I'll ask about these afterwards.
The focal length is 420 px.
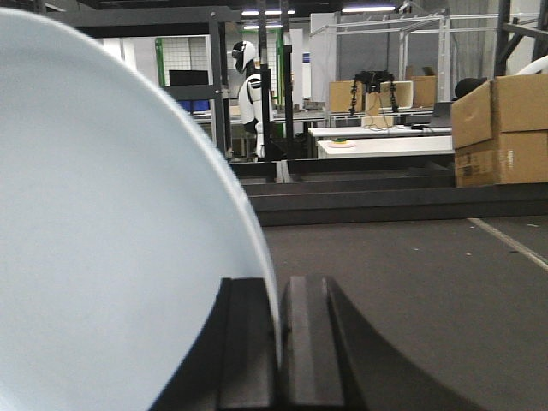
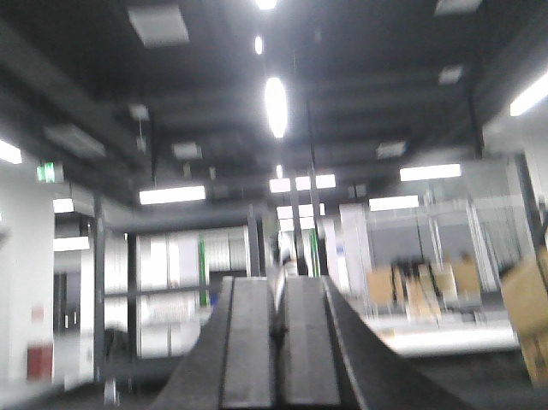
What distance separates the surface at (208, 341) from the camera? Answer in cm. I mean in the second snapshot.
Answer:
Its depth is about 8.9 cm.
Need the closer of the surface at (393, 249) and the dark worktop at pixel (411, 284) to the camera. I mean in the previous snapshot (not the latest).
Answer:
Pretty sure it's the dark worktop at pixel (411, 284).
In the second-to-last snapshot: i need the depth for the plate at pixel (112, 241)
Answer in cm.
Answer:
The depth is 15.0 cm.
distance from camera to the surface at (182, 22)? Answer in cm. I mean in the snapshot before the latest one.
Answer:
Approximately 186.9 cm.
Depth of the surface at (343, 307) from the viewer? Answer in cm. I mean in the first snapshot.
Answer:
I'd say 9.3 cm.
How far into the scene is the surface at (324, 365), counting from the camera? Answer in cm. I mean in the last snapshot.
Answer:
Close to 8.3 cm.
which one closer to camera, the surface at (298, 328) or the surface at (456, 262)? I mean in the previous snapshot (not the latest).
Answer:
The surface at (298, 328) is closer.
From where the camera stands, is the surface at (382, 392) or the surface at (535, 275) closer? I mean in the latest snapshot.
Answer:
Should be the surface at (382, 392).
